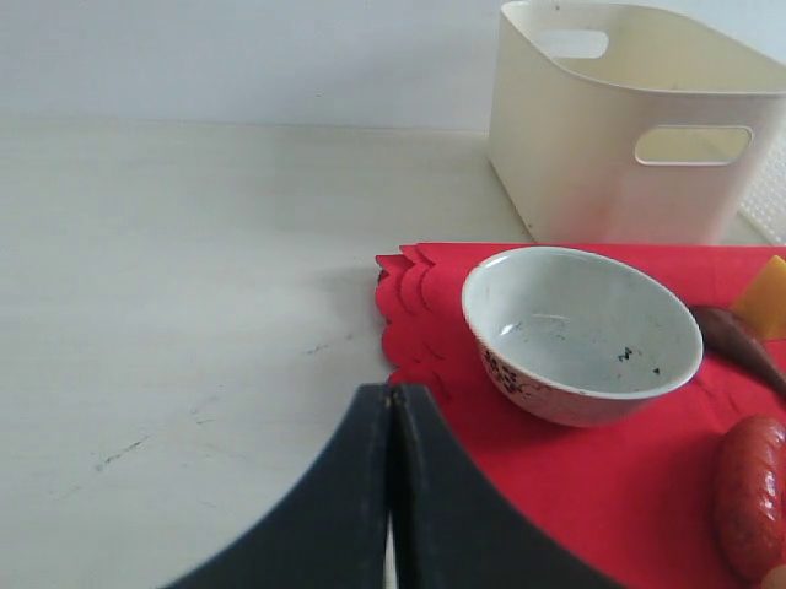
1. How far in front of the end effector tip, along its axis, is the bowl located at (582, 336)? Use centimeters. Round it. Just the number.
23
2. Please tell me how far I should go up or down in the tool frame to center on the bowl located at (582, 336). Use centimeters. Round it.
down by 10
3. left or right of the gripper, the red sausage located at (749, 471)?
right
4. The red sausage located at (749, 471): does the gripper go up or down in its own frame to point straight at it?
down
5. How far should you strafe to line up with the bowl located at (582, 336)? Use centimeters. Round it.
right by 12
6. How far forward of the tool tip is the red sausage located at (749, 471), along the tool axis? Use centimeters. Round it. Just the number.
13
